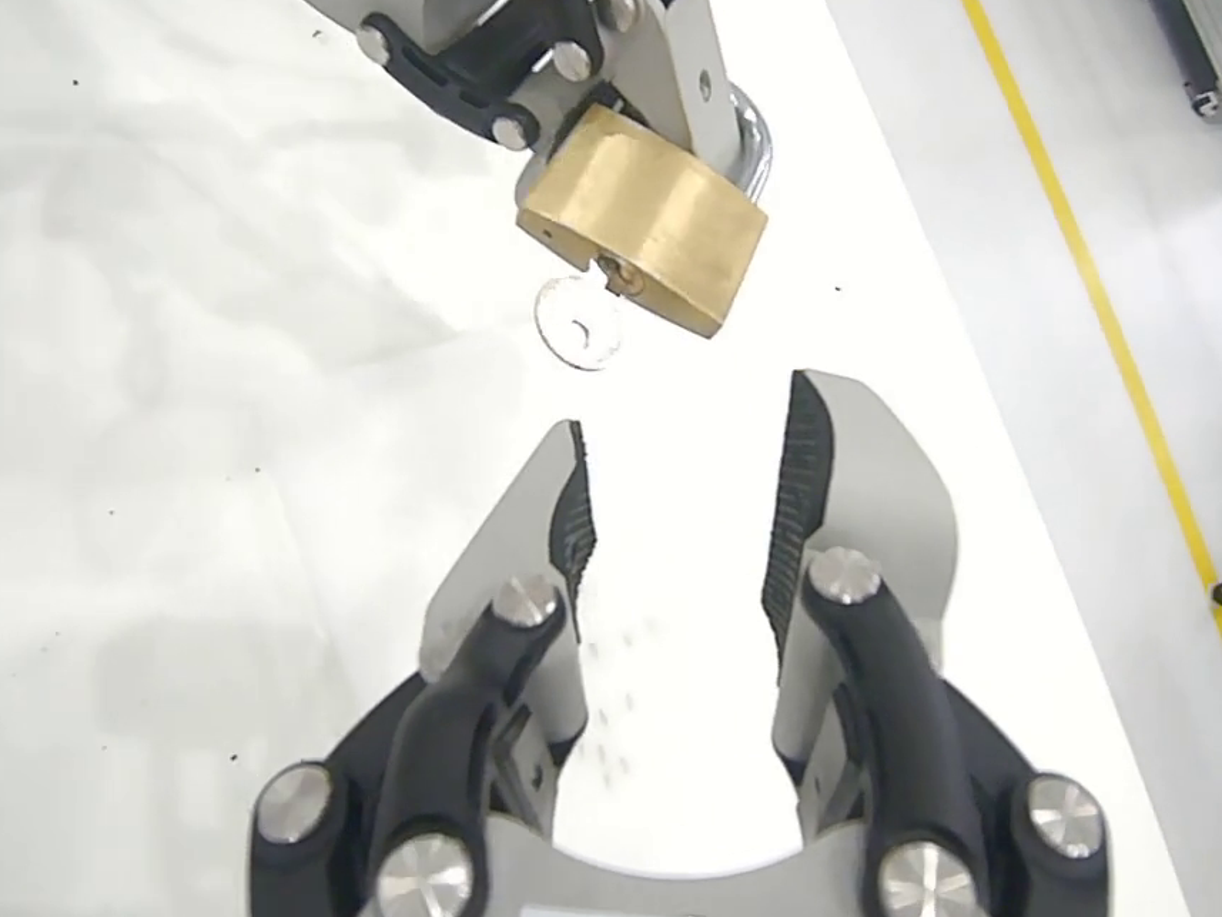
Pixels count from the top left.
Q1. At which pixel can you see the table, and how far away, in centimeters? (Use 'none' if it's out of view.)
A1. (87, 307), 25.4 cm

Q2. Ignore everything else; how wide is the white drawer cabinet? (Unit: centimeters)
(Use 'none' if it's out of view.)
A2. none

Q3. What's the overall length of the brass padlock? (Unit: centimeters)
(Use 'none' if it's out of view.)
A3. Approximately 4.6 cm

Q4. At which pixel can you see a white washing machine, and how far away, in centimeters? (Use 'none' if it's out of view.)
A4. none

